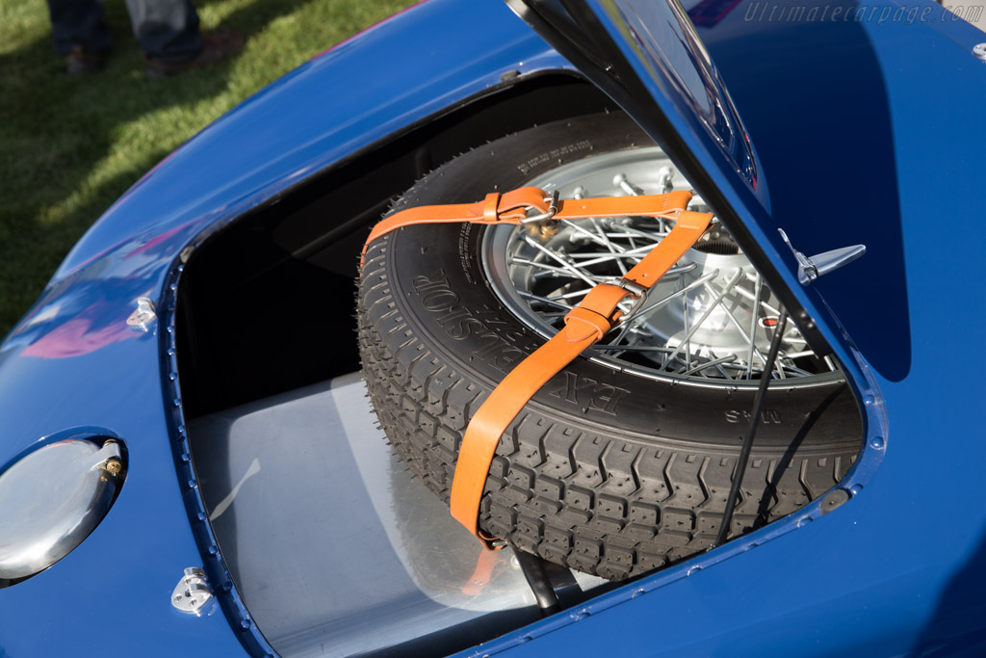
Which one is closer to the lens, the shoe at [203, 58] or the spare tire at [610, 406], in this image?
Looks like the spare tire.
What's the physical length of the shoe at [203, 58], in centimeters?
My estimate is 27.5 centimeters.
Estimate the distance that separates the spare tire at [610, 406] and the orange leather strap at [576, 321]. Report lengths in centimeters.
It's about 11.2 centimeters.
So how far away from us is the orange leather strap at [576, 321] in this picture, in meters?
That's 1.354 meters.
